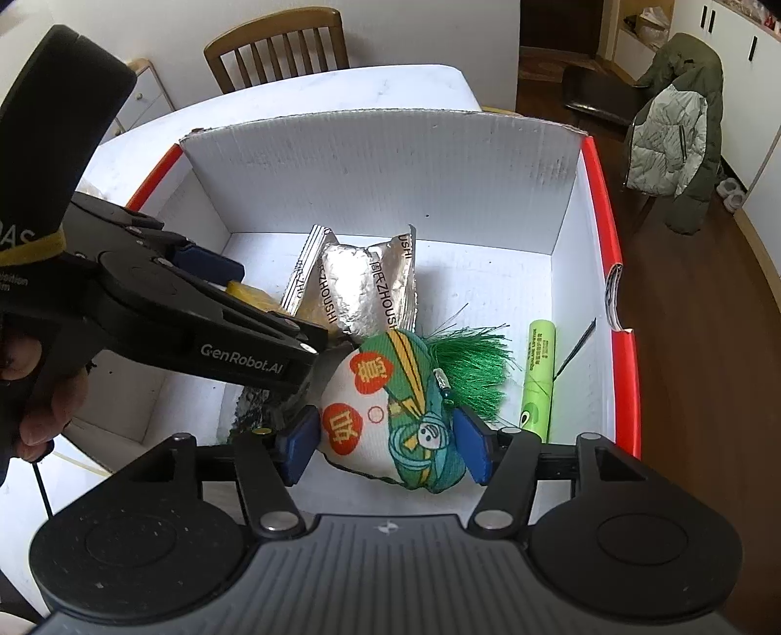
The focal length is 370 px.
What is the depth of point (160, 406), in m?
0.232
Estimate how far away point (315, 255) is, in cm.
24.5
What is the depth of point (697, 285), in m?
1.000
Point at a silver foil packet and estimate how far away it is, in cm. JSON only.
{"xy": [370, 283], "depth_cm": 22.1}
